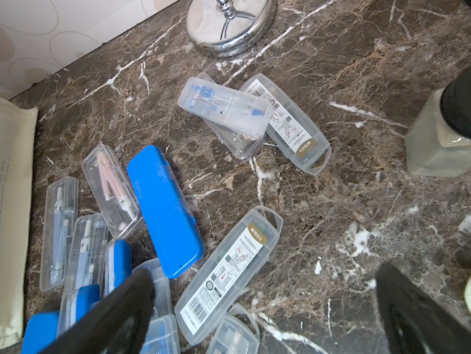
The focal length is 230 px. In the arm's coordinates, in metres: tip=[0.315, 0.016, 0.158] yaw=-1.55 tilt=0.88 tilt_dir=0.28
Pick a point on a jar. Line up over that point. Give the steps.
Jar: at (469, 121)
Where the gripper would land: (309, 260)
Error right in the image ≈ 0.109 m
Error up in the image ≈ 0.074 m
Image right, in the arm's axes = (cos(yaw), sin(yaw)) = (cos(-1.55), sin(-1.55)) = (0.021, -1.000)
Image up, in the arm's axes = (-sin(yaw), cos(yaw)) = (1.000, 0.021)
Move = error right × image right + error up × image up = 0.109 × (0.021, -1.000) + 0.074 × (1.000, 0.021) = (0.076, -0.107) m
Target = tip + move = (0.315, 0.016) + (0.076, -0.107) = (0.391, -0.091) m
Length of the move = √(0.076² + (-0.107)²) = 0.131 m
Lined up before the move (within 0.02 m)? 0.131 ≥ 0.02, so no
